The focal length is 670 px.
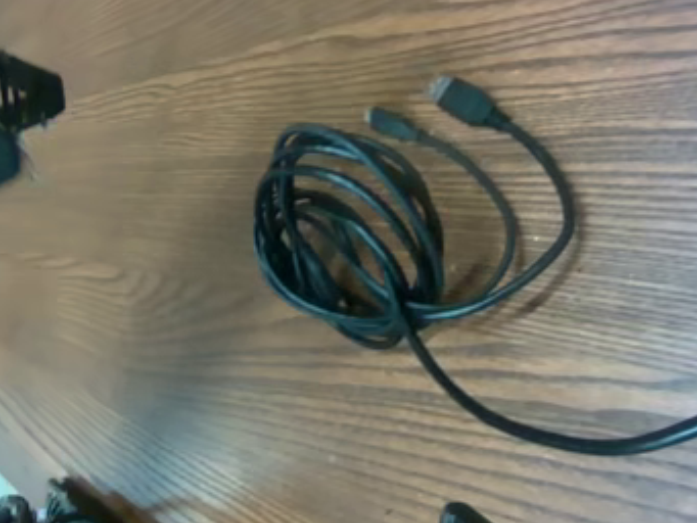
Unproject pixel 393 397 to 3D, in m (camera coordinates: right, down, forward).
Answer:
(0.022, 0.069, 0.341)

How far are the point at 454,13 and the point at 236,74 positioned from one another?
17.8cm

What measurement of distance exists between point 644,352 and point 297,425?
19.5 centimetres

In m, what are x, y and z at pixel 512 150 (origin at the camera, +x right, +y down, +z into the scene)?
(0.071, -0.049, 0.313)

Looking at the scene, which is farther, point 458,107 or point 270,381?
point 270,381

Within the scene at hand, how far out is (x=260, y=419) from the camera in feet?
1.340

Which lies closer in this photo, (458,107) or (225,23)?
(458,107)

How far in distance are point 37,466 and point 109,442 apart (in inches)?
6.48

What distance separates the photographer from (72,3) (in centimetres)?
69.3

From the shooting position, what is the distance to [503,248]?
309mm

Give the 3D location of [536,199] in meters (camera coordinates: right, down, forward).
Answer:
(0.079, -0.026, 0.302)

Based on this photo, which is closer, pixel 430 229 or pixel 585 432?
pixel 585 432

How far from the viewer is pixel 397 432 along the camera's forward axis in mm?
337

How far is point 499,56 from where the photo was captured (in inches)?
12.70

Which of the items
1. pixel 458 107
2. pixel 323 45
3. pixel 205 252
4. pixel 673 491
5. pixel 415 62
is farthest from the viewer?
pixel 205 252

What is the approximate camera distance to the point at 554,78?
303mm

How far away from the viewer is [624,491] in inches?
10.39

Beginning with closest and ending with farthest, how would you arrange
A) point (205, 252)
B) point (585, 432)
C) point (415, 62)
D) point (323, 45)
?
point (585, 432)
point (415, 62)
point (323, 45)
point (205, 252)

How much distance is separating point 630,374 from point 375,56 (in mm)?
211

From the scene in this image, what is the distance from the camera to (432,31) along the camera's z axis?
0.351 meters

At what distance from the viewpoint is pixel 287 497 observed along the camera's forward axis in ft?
1.264

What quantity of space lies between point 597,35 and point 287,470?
0.273m

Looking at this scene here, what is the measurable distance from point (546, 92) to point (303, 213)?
144 mm
